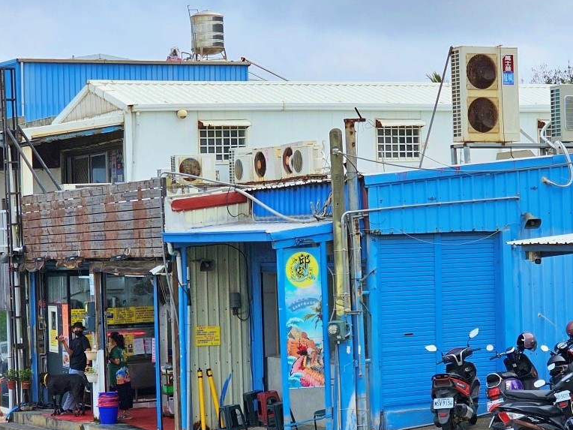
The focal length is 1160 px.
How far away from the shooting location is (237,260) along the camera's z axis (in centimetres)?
1990

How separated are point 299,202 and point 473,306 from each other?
3.34 m

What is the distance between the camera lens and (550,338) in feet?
58.0

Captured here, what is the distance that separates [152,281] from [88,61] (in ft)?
46.7

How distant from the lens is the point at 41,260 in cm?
2486

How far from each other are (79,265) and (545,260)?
32.3ft

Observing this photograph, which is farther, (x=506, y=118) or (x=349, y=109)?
(x=349, y=109)

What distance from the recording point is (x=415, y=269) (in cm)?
1698

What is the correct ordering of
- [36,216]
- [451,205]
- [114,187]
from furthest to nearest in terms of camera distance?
[36,216] > [114,187] > [451,205]

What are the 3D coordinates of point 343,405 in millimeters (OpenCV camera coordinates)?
(819, 2755, 16719)

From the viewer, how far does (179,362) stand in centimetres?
1938

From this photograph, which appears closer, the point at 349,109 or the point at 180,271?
the point at 180,271

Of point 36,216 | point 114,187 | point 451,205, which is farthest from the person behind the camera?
point 36,216

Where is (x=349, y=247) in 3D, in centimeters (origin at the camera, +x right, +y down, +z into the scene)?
(91, 46, 1663)

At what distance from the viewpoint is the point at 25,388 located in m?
26.1

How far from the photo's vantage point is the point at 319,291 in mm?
16718

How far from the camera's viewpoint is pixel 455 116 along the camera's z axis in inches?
688

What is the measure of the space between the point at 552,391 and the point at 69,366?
1308 cm

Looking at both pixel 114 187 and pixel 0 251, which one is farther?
pixel 0 251

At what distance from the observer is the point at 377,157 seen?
25.2 metres

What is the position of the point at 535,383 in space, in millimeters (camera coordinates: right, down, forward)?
(3436, 2333, 15892)

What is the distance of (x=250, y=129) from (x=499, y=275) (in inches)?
338

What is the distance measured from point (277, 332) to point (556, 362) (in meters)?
5.93
